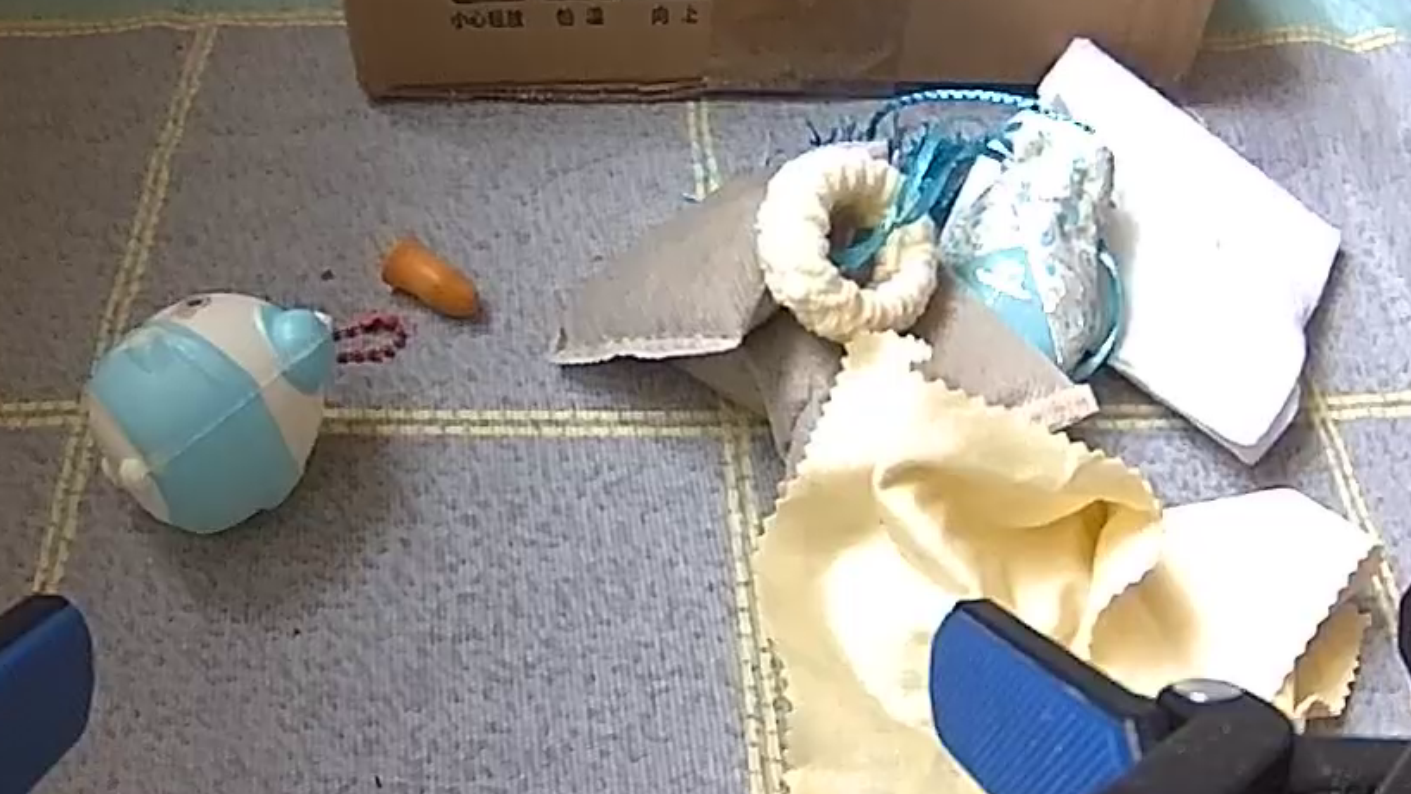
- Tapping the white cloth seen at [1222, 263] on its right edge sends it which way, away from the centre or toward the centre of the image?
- Toward the centre.
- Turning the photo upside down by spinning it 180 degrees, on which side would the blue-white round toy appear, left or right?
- Right.
